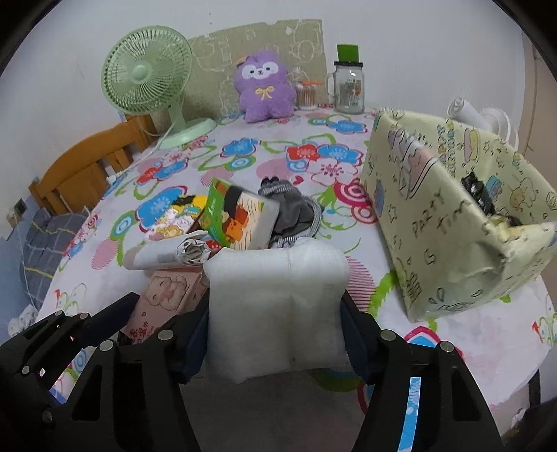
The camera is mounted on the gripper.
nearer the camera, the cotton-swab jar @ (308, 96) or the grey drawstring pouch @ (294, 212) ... the grey drawstring pouch
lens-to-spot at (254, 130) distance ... 42 cm
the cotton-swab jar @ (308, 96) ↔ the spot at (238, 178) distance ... 36 cm
